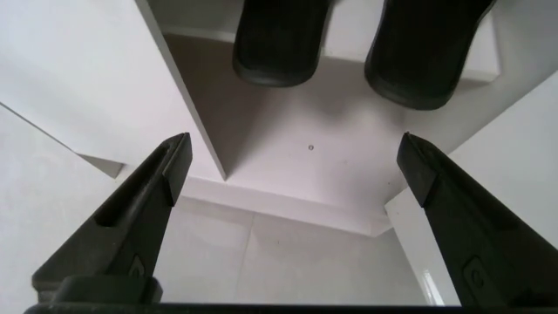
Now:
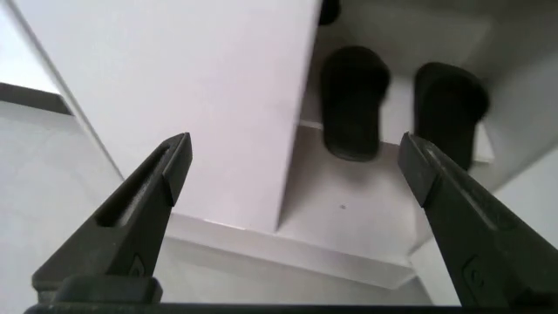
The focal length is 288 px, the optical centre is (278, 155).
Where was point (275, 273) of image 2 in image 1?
[243, 220]
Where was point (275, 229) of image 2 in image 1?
[225, 177]
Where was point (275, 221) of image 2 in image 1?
[220, 167]
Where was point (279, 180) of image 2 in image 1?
[188, 117]
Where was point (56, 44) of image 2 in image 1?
out of view
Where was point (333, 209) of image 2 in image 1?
[298, 151]
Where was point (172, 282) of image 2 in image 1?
hidden
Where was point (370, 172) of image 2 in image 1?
[349, 103]
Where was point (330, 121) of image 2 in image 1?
[247, 28]
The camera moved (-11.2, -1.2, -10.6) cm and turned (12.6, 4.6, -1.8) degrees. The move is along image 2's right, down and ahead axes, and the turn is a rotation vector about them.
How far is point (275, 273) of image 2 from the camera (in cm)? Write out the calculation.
Same point in image 1: (243, 220)
Lens distortion: small
Without the rotation = (243, 220) rotated by (-12.6, -4.6, 1.8) degrees = (212, 291)
Shift in x = 212 - 275 = -63 px
Pixels from centre = 212 - 278 = -66 px
Depth = (focal length * move right - pixels from centre * move ahead) / shift = (288 * (-11.2) - (-66) * (-10.6)) / (-63) = (-3225.6 - 699.6) / (-63) = -3925.2 / (-63) = 62.3 cm
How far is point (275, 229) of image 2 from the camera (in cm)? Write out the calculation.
Same point in image 1: (225, 177)
Lens distortion: small
Without the rotation = (225, 177) rotated by (-12.6, -4.6, 1.8) degrees = (196, 242)
Shift in x = 196 - 275 = -79 px
Pixels from centre = 196 - 278 = -82 px
Depth = (focal length * move right - pixels from centre * move ahead) / shift = (288 * (-11.2) - (-82) * (-10.6)) / (-79) = (-3225.6 - 869.2) / (-79) = -4094.8 / (-79) = 51.8 cm
